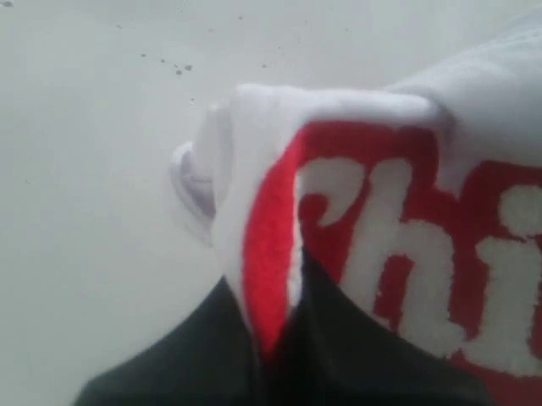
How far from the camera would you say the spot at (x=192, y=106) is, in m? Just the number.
0.368
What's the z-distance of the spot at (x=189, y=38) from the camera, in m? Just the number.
0.341
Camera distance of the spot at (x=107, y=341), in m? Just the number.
0.432
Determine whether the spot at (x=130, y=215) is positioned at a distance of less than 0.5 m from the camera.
Yes.
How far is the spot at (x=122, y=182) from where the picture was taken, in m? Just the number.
0.379
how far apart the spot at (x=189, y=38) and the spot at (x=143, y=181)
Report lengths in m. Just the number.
0.135
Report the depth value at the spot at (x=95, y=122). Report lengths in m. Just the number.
0.343
